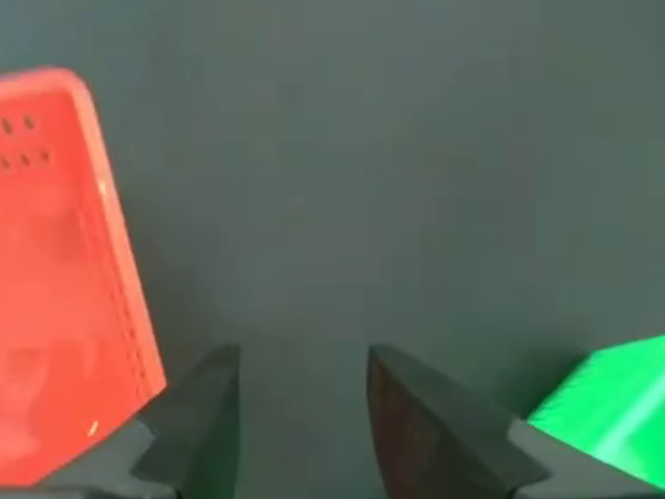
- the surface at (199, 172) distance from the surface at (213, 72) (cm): 5
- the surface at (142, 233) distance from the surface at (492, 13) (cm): 21
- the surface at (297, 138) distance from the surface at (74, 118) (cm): 11
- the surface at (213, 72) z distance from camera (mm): 262
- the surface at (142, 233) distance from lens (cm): 24
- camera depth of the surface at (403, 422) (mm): 87
